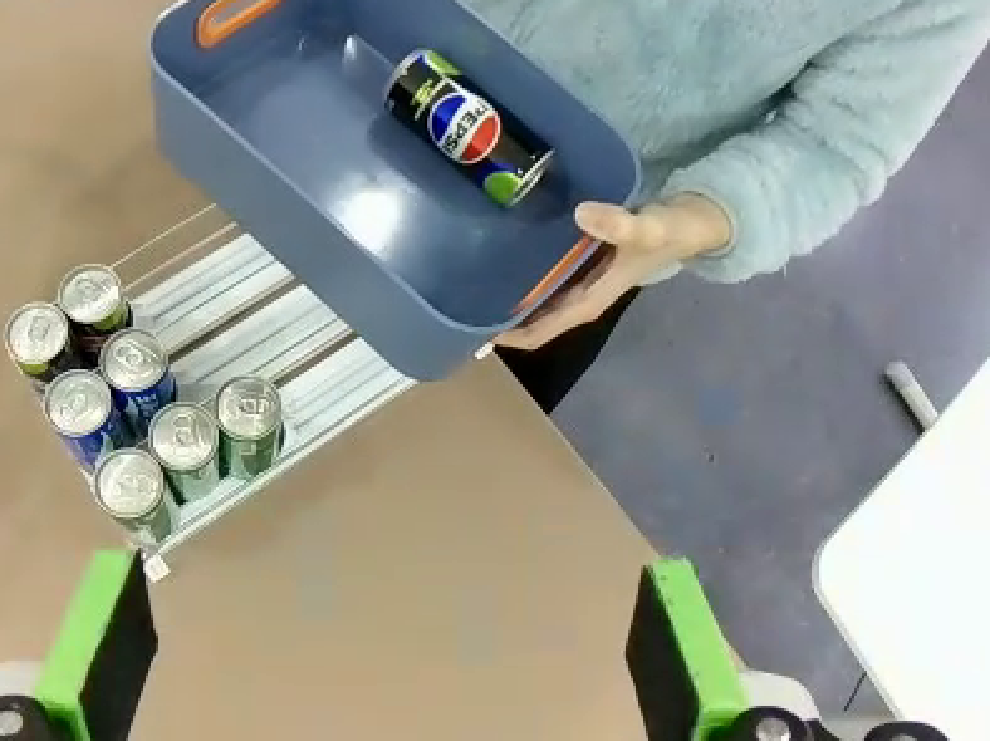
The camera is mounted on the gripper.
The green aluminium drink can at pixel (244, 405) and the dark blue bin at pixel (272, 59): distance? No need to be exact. 10 in
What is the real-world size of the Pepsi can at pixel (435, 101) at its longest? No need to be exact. 5 in
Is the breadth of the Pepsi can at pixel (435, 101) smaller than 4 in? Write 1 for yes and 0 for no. 1
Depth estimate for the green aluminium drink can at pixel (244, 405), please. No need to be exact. 26 in
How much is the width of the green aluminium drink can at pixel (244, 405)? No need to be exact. 2 in
